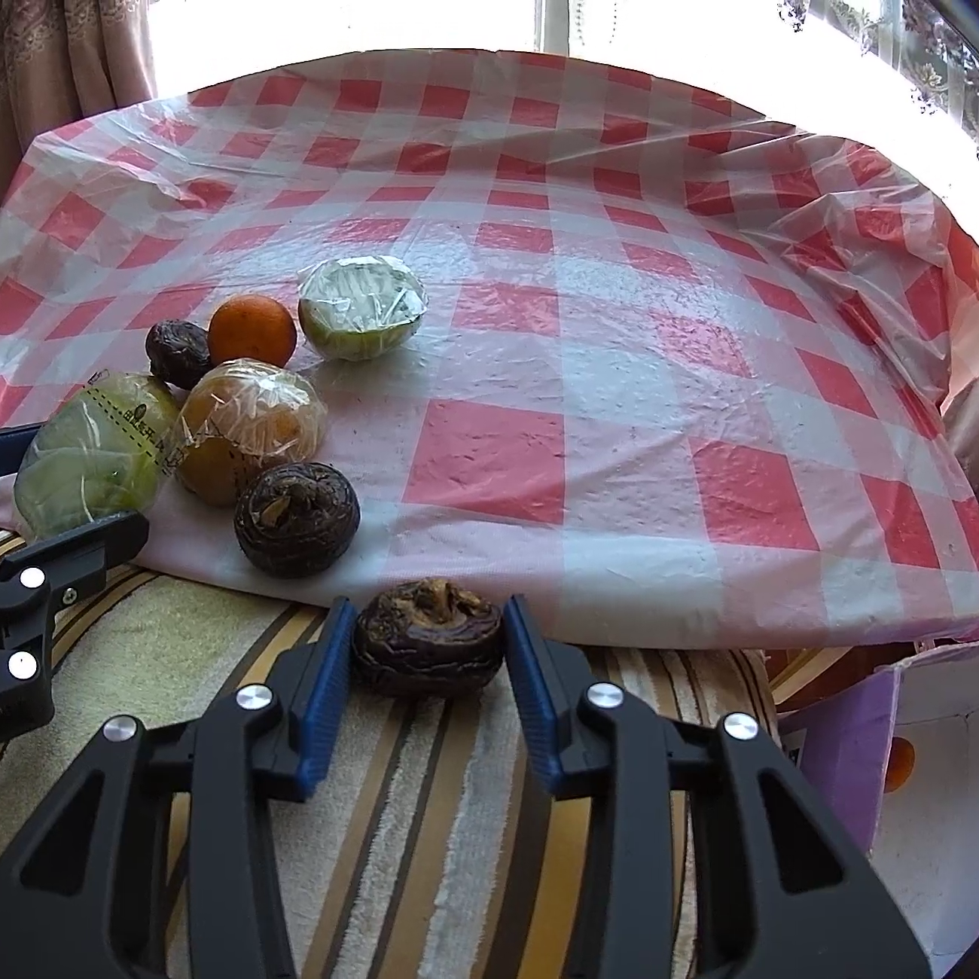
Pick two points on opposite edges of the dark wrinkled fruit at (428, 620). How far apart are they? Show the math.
Real size ≈ 3.0 cm
Endpoints: (428, 578), (428, 696)
Size in the image = 696 − 578 = 118 px
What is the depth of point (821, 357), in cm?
22.7
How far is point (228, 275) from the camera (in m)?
0.29
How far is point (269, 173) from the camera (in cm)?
42.0
